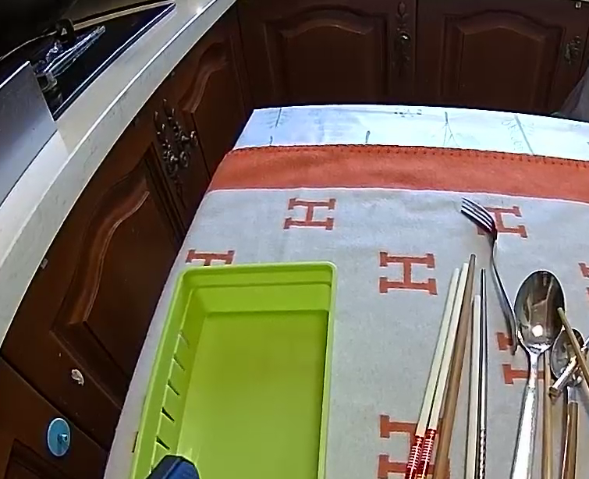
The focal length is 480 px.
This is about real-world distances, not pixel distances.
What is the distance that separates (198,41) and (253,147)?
0.340m

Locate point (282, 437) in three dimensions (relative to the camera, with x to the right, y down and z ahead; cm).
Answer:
(-1.1, 12.9, 29.8)

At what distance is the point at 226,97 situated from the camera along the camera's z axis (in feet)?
3.007

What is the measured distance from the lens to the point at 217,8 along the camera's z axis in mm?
781

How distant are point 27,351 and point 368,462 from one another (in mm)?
316

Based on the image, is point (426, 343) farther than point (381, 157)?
No

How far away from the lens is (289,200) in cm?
47.5

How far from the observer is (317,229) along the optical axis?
0.439 m

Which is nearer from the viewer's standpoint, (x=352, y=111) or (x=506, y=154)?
(x=506, y=154)

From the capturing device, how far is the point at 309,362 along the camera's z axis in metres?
0.337

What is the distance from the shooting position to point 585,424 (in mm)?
263

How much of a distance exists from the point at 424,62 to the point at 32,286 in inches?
33.83

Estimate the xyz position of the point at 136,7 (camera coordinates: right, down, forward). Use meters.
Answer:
(-0.336, -0.473, 0.855)

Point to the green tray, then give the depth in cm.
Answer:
(243,469), 28.6 cm

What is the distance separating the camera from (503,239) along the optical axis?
15.63 inches

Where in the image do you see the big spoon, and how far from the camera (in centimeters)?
(528, 399), 28.3 centimeters

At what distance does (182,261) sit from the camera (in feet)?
1.434

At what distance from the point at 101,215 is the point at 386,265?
33.4 cm

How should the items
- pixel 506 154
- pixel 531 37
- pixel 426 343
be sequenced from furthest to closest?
pixel 531 37 → pixel 506 154 → pixel 426 343
